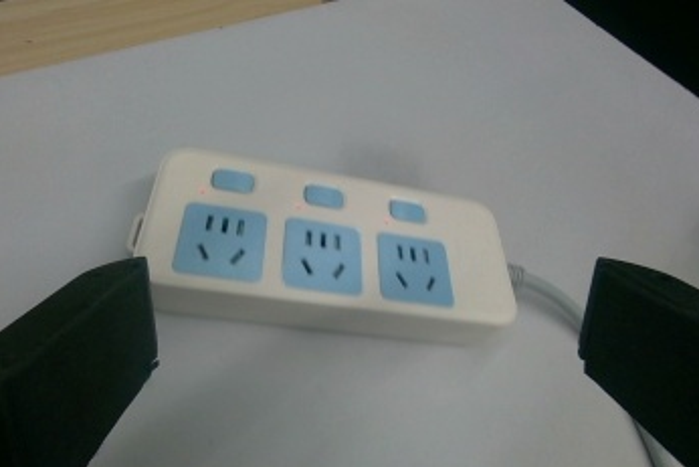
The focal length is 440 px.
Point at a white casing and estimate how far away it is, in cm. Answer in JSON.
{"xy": [265, 302], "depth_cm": 17.8}
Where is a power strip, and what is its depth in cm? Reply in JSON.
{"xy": [281, 245], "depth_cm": 18.7}
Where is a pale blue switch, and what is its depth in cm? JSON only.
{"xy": [233, 180], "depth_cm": 19.8}
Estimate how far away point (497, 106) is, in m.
0.339
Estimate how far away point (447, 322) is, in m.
0.194
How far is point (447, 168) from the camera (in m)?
0.286
